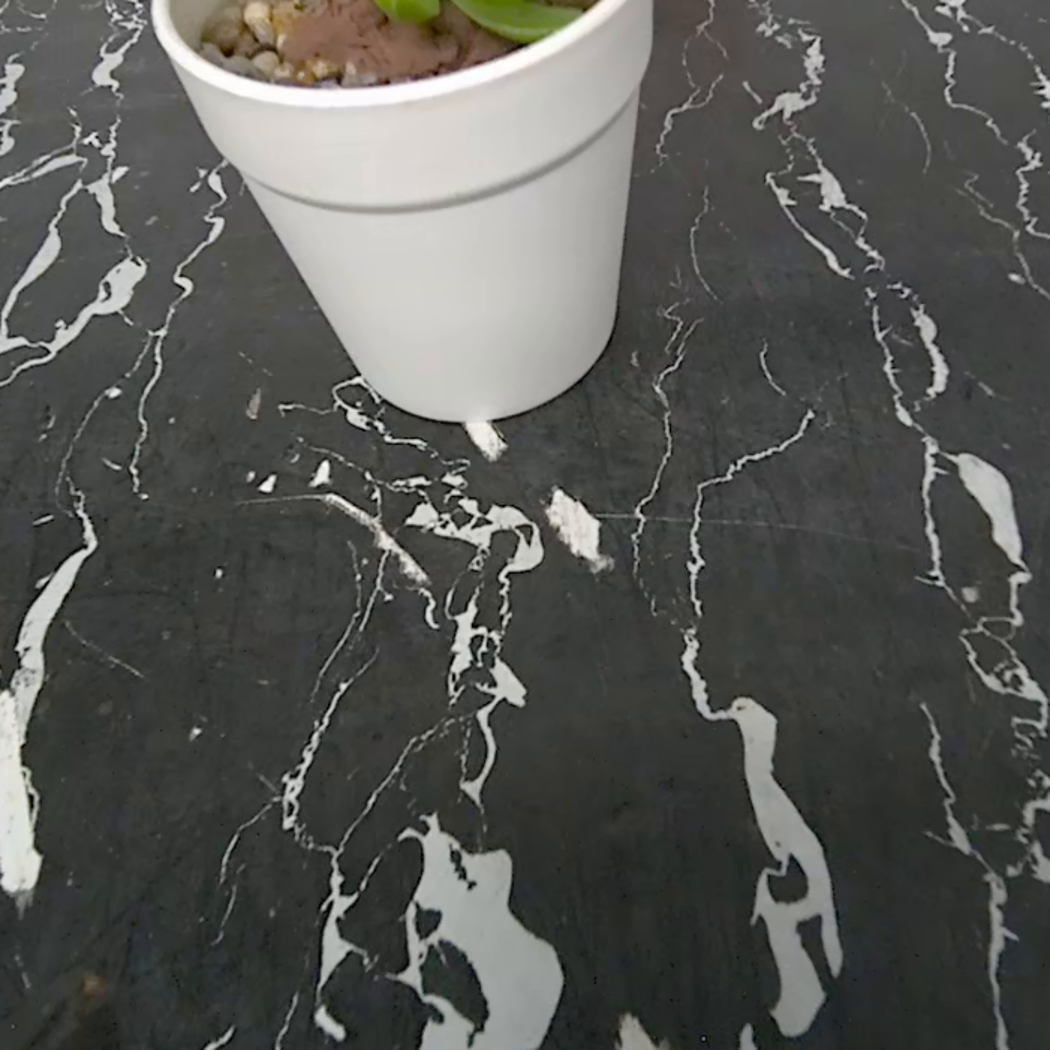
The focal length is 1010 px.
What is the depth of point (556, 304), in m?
0.210
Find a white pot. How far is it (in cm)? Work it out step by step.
Position in the image: (442, 195)
Endpoints: (226, 157), (630, 154)
Span in pixels = sqrt((630 - 226)^2 + (157 - 154)^2) = 404 px
Actual span: about 7.2 cm
Depth = focal length * actual span / span in pixels = 1010 * 7.2 / 404 = 18.0 cm
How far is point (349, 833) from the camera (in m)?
0.177
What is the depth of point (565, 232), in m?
0.195
